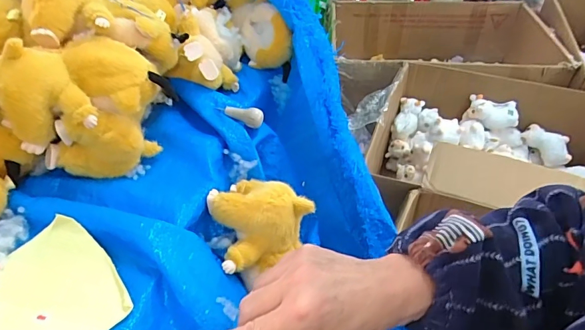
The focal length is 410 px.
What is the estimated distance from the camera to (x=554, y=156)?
3.449 ft

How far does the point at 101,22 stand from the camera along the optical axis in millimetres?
385

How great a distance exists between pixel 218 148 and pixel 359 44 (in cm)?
121.5

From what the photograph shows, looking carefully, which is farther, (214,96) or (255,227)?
(214,96)

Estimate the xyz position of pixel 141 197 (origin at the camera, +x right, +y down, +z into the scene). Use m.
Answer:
(-0.149, 0.032, 0.401)

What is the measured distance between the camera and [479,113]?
107.5 centimetres

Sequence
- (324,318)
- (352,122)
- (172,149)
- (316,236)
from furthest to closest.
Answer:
(352,122), (316,236), (172,149), (324,318)

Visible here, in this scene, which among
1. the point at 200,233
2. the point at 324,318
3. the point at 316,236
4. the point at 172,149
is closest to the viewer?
the point at 324,318

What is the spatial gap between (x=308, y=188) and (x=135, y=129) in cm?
26.1

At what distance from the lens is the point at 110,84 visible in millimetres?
384

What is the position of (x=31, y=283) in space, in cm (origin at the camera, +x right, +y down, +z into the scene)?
(-20.9, 9.4, 32.6)

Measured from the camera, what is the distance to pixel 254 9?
0.585 meters

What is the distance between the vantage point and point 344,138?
49.5cm

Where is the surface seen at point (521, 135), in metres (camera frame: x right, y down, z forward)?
(0.601, -0.078, 1.069)

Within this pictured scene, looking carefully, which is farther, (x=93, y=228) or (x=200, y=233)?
(x=200, y=233)

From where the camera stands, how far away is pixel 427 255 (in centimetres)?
29.6

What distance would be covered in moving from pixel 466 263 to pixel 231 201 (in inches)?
8.49

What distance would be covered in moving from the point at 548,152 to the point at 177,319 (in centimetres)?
106.0

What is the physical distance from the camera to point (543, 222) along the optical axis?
0.328 metres

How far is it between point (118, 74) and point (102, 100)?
0.095ft

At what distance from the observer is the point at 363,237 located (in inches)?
18.84

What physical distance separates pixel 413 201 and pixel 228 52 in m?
0.438

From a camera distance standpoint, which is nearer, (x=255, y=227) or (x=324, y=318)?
(x=324, y=318)
